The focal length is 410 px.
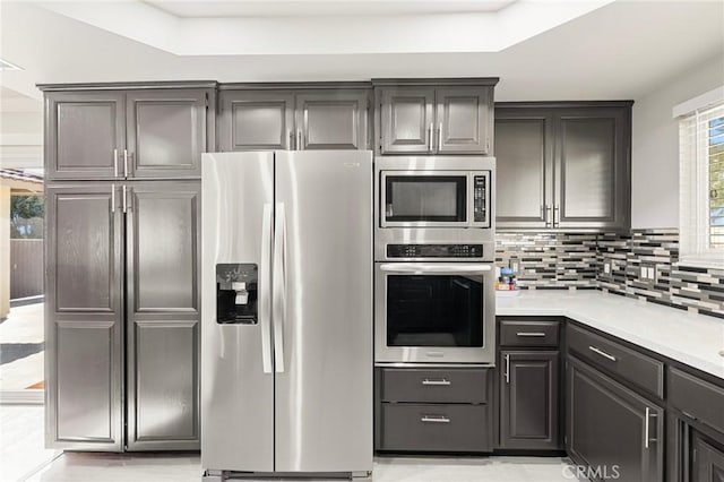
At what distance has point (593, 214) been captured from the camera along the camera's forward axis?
2.88m

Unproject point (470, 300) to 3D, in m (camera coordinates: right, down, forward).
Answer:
(0.64, 0.35, 2.40)

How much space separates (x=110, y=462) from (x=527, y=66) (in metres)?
3.46

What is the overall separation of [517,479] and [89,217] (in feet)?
9.80

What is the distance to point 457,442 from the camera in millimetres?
2428

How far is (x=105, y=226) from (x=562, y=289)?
129 inches

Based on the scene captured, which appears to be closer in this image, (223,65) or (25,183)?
(223,65)

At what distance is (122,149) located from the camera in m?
2.52

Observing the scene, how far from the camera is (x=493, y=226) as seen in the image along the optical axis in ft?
7.89

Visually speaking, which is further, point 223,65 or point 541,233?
point 541,233

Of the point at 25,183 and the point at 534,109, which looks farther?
the point at 25,183

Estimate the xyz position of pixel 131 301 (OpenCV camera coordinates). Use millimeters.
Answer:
(-1413, 371, 2492)

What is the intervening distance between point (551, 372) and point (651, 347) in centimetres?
87

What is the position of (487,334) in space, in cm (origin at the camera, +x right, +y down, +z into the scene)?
(74, 55, 240)

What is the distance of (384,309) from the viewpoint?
2.40 metres

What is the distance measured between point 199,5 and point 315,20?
58cm

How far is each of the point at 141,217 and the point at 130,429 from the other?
130cm

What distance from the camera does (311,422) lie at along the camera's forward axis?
2.24 meters

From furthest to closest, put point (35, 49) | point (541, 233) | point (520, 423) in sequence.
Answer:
point (541, 233) → point (520, 423) → point (35, 49)

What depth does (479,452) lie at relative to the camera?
2469 mm

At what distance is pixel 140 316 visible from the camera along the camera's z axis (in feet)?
8.15

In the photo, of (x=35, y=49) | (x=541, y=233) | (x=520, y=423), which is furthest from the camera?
(x=541, y=233)

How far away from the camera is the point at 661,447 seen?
1.61m
